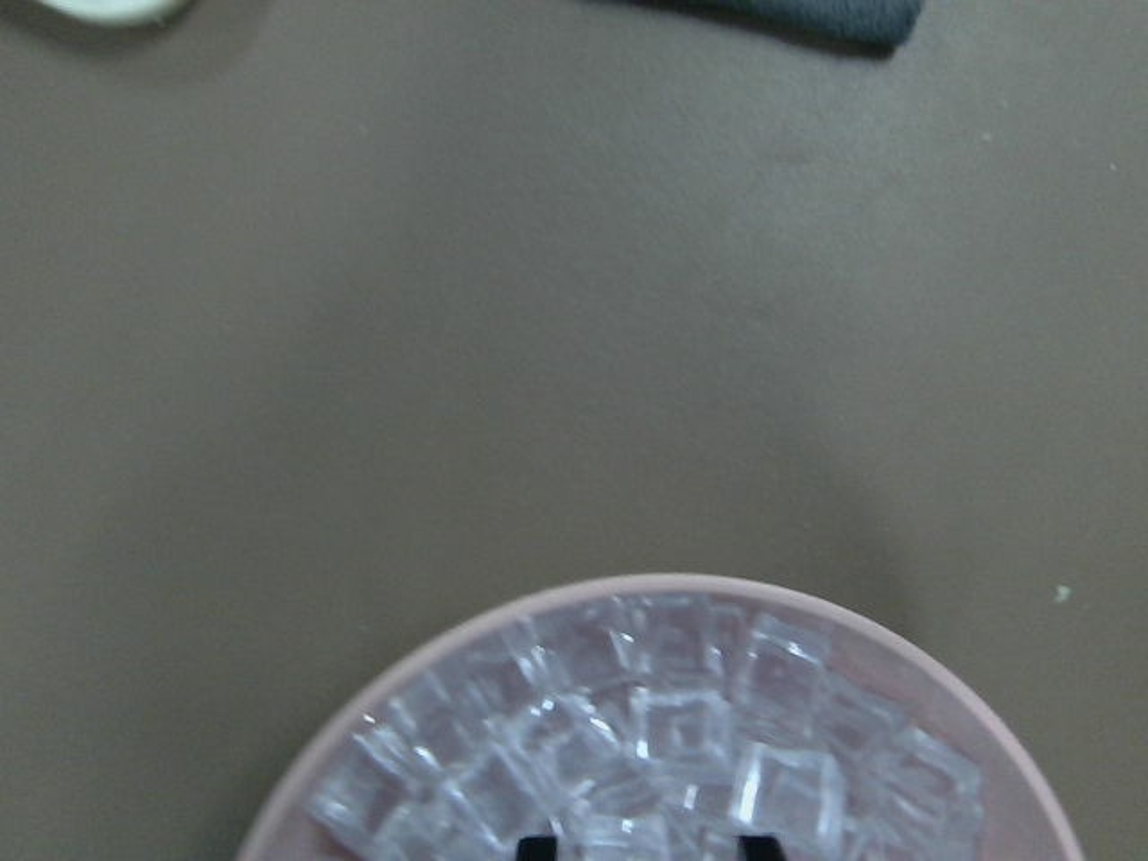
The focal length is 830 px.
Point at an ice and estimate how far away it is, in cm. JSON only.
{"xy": [786, 790], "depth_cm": 21.5}
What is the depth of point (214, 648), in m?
0.265
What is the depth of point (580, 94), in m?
0.272
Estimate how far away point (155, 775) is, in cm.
26.4
